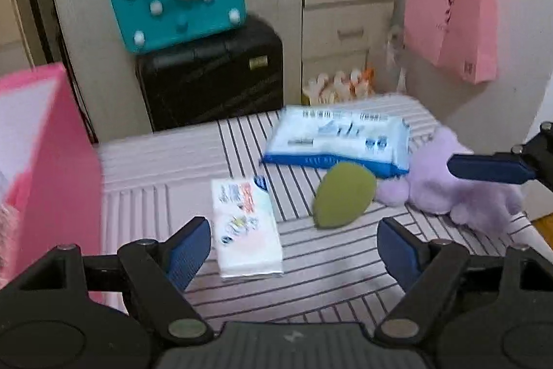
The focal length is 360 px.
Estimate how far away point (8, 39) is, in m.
0.832
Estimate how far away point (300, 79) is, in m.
1.211
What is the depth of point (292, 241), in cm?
25.2
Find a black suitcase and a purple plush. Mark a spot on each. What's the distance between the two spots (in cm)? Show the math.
Black suitcase: at (227, 75), depth: about 83.3 cm
Purple plush: at (485, 206), depth: about 23.6 cm
Difference in the image plane: about 35.4 cm
Depth difference = 83.3 - 23.6 = 59.7 cm
Total distance = sqrt(difference in the image plane^2 + depth difference^2) = sqrt(35.4^2 + 59.7^2) = 69.4 cm
